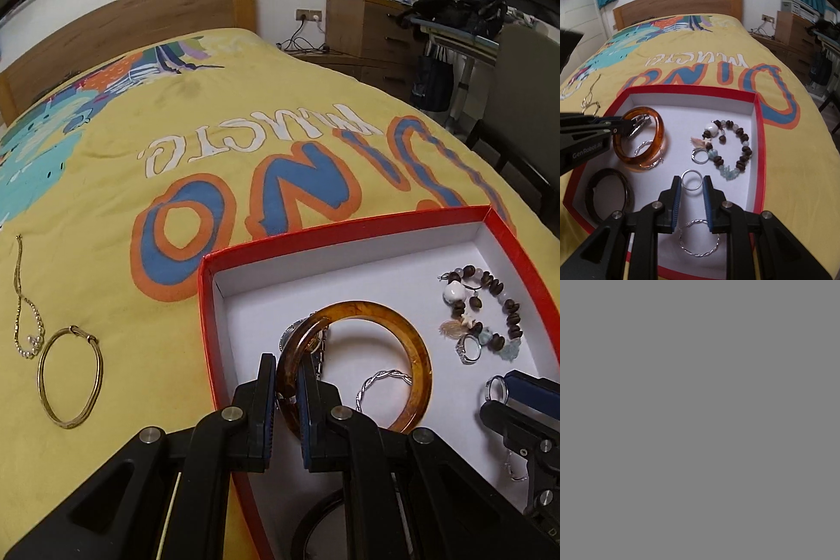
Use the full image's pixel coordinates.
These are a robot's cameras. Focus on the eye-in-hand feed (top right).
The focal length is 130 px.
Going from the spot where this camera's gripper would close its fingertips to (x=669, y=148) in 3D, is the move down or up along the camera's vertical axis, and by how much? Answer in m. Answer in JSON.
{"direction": "up", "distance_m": 0.031}

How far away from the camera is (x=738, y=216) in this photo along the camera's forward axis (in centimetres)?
6.5

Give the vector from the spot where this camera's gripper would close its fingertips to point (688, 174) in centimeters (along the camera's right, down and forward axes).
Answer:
(-0.6, -0.5, 0.9)

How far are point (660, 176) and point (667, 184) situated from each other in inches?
0.54

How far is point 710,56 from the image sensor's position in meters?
0.307

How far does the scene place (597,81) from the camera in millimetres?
287

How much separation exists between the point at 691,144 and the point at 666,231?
4.19 inches

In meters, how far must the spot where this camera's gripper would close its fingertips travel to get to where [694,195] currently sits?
0.015

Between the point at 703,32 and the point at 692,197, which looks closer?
the point at 692,197

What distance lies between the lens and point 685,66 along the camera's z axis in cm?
26.7

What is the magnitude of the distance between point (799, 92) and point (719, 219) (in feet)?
1.066

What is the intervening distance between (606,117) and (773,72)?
0.358 meters

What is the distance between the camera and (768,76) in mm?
250

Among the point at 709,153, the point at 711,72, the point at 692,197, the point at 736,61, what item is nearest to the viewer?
the point at 692,197

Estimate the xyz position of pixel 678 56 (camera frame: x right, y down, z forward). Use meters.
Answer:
(-0.056, -0.233, 0.314)

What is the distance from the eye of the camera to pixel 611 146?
0.521 feet

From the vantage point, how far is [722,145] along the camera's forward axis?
0.499 feet

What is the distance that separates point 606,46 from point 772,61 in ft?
4.256

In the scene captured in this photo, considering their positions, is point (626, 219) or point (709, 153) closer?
point (626, 219)

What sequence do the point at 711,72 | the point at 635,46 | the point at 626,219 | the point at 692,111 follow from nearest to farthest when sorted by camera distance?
the point at 626,219
the point at 692,111
the point at 711,72
the point at 635,46

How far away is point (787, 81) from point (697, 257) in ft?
1.229

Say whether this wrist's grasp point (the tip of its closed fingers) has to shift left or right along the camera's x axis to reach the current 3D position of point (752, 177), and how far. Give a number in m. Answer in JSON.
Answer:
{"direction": "right", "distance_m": 0.060}

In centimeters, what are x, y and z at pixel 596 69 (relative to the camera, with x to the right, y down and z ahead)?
(-42.9, -30.7, 36.9)

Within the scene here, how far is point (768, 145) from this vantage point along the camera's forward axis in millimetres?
151

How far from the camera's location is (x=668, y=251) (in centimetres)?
9.0

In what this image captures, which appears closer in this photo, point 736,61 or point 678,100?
point 678,100

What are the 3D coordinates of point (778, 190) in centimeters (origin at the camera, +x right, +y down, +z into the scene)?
(8.7, 5.4, 11.9)
